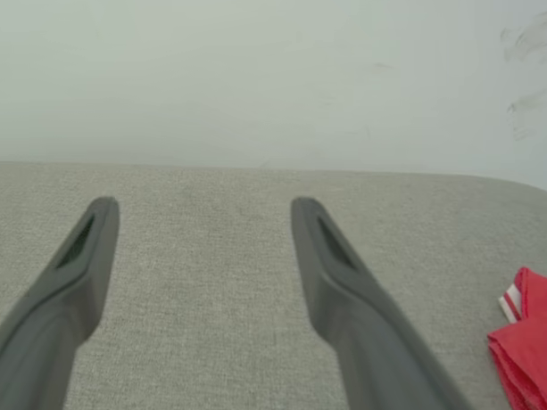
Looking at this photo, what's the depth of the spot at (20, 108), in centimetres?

60 cm

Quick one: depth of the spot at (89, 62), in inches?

23 in

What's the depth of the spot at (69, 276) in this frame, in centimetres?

8 cm

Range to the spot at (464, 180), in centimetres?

52 cm

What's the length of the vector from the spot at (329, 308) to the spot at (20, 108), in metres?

0.67 m

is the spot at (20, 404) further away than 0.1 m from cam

Nope

